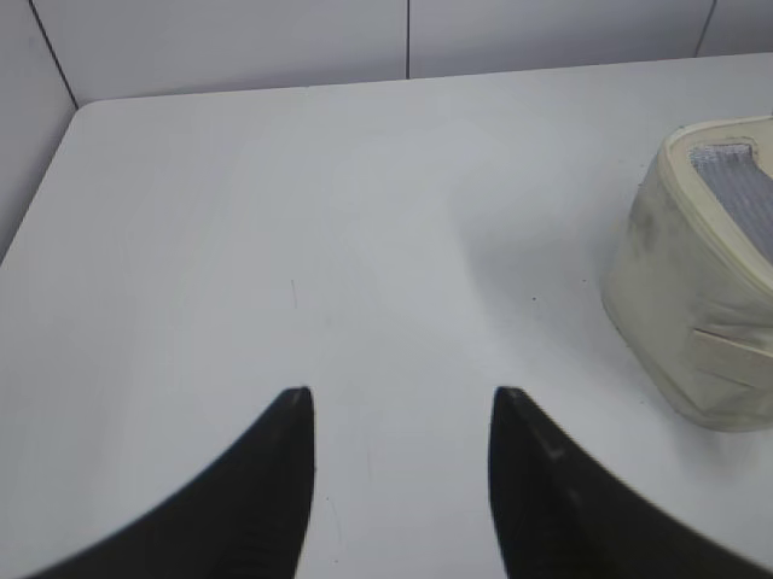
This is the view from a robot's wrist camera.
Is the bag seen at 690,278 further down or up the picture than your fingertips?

up

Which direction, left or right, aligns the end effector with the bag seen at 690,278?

right

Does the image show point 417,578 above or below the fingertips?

below

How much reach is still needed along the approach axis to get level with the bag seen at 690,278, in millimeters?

226

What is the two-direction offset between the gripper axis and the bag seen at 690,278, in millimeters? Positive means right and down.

[172, 54]

